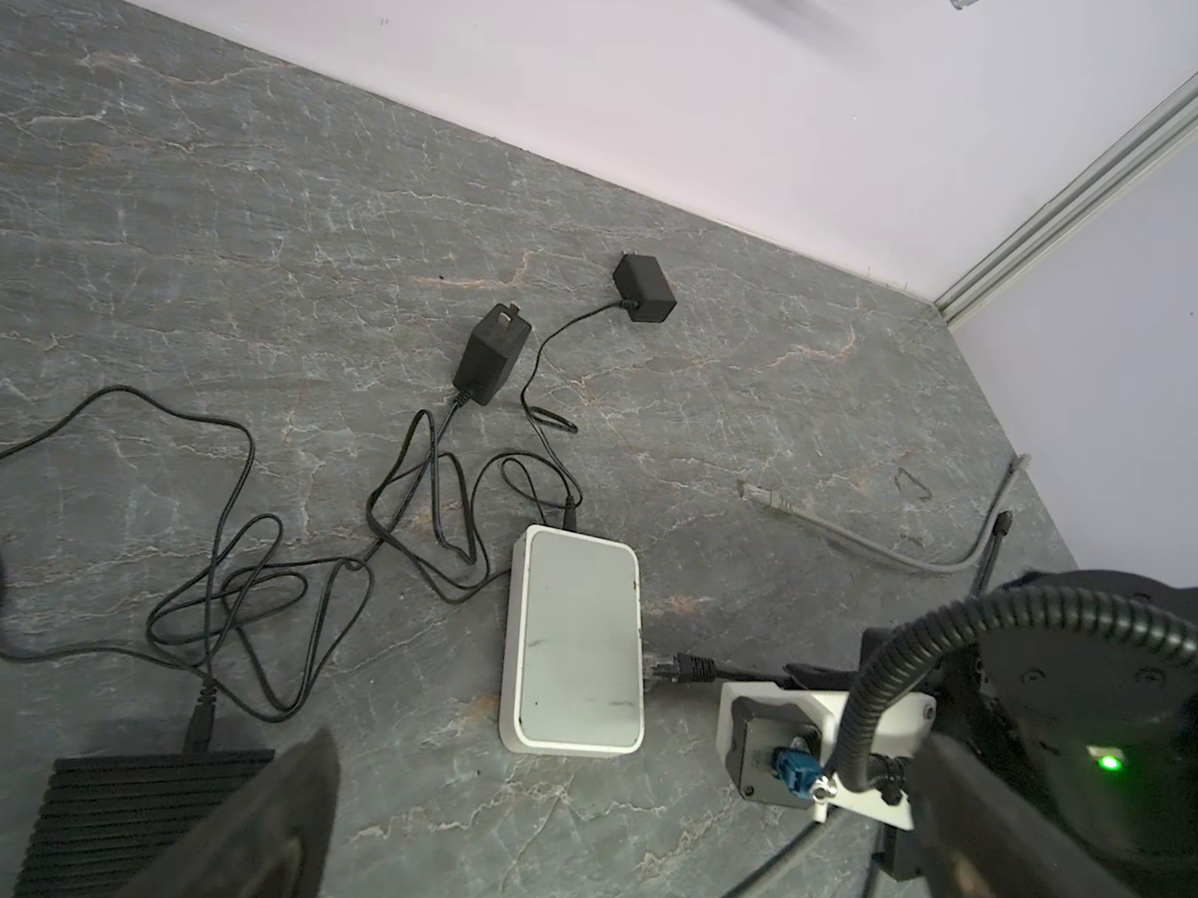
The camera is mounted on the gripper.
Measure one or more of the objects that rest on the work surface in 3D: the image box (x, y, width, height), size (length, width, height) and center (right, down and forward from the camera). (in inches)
1. black power adapter: [453, 304, 79, 101]; [1.2, 1.1, 2.2]; [-2.7, -2.1, 14.4] in

